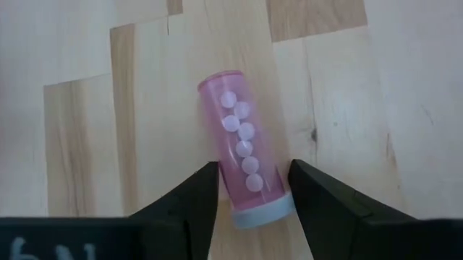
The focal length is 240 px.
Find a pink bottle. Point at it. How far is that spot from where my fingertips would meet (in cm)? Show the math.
Where the fingertips would meet: at (257, 171), depth ≈ 10.9 cm
Pink bottle: at (262, 203), depth ≈ 9.8 cm
Ahead = object depth - fingertip depth = 9.8 - 10.9 = -1.1 cm
Right of the fingertips ≈ 0.1 cm
Down from the fingertips ≈ 1.1 cm
Straight-line distance = sqrt(ahead^2 + right^2 + down^2) = sqrt((-1.1)^2 + 0.1^2 + 1.1^2) = 1.6 cm
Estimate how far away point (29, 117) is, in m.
0.128
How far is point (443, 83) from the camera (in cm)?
10.0
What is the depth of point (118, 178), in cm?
11.8
